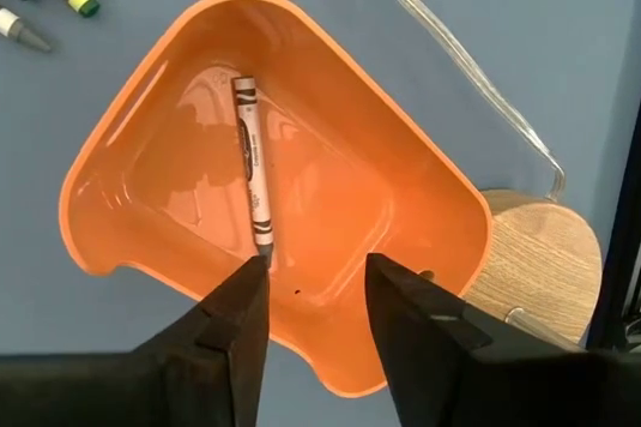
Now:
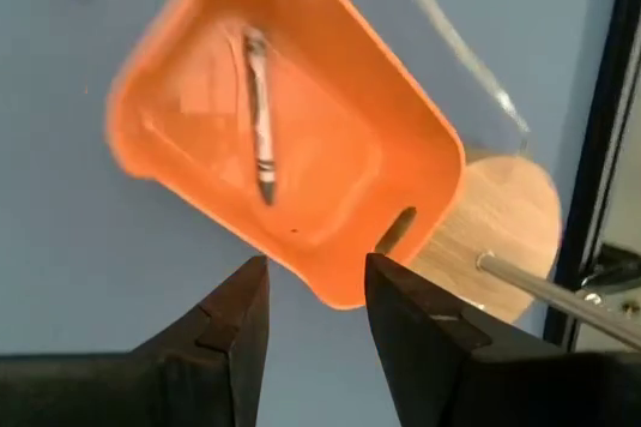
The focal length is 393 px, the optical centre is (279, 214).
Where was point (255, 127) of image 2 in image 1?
[249, 186]
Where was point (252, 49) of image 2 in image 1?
[241, 100]
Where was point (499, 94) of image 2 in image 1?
[527, 131]
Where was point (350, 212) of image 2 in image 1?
[359, 272]
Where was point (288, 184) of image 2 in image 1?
[288, 246]
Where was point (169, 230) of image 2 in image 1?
[155, 303]
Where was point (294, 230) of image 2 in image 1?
[296, 292]
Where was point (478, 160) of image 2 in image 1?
[506, 209]
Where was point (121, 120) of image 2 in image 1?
[77, 214]
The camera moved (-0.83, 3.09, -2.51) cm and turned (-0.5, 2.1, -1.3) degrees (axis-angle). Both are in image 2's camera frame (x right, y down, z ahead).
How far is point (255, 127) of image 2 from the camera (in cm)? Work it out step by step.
In image 1: (249, 186)
Lens distortion: small
With the camera's turn undone = (249, 186) rotated by (0.5, -2.1, 1.3) degrees = (235, 182)
Shift in y = 182 − 127 = 55 px
Pixels from centre = 182 − 214 = -32 px
Depth = (focal length × move down − pixels from centre × move ahead) ÷ shift = (393 × 3.09 − (-32) × (-2.51)) ÷ 55 = (1214.37 − 80.32) ÷ 55 = 1134.05 ÷ 55 = 20.6 cm
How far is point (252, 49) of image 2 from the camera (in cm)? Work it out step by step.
In image 1: (241, 100)
Lens distortion: small
With the camera's turn undone = (241, 100) rotated by (0.5, -2.1, 1.3) degrees = (229, 95)
Shift in y = 95 − 49 = 46 px
Pixels from centre = 95 − 214 = -119 px
Depth = (focal length × move down − pixels from centre × move ahead) ÷ shift = (393 × 3.09 − (-119) × (-2.51)) ÷ 46 = (1214.37 − 298.69) ÷ 46 = 915.68 ÷ 46 = 19.9 cm
